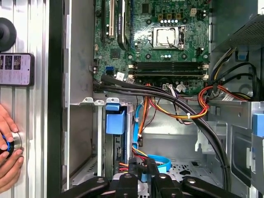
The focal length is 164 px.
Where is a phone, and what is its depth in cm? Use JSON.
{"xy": [16, 69], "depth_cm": 38.7}
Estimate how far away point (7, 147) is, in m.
0.369
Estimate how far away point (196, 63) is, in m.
0.332
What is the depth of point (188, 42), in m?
0.340
